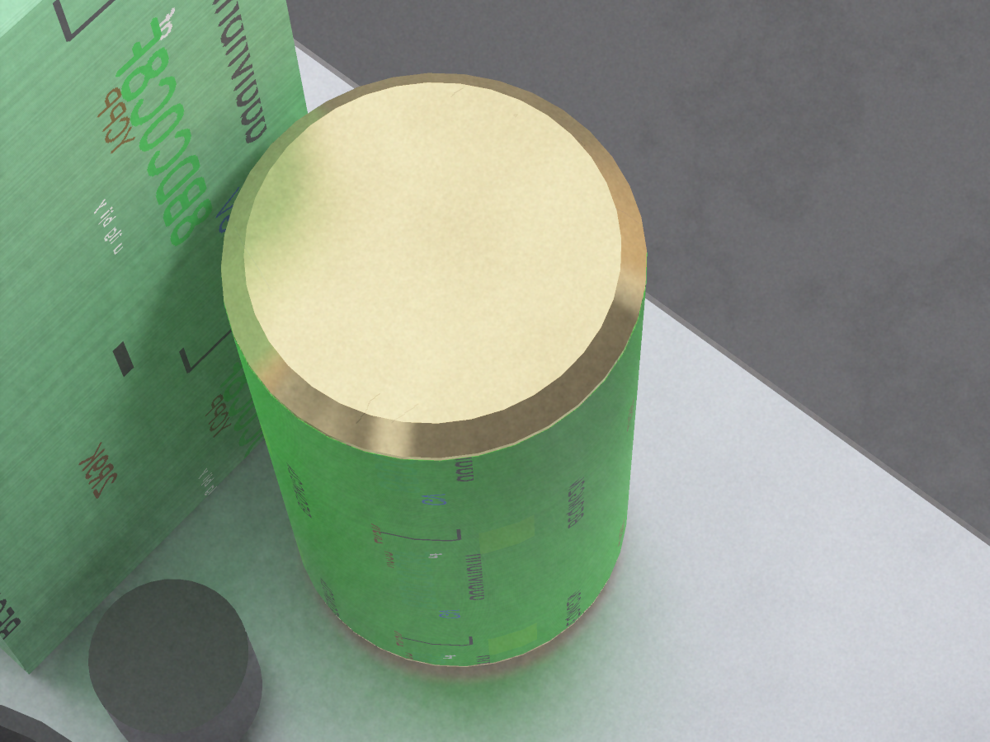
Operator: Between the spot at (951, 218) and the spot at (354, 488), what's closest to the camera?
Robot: spot at (354, 488)
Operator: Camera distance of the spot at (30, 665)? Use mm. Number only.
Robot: 469
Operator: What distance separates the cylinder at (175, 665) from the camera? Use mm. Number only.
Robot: 448
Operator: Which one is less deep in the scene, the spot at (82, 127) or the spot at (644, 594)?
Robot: spot at (82, 127)
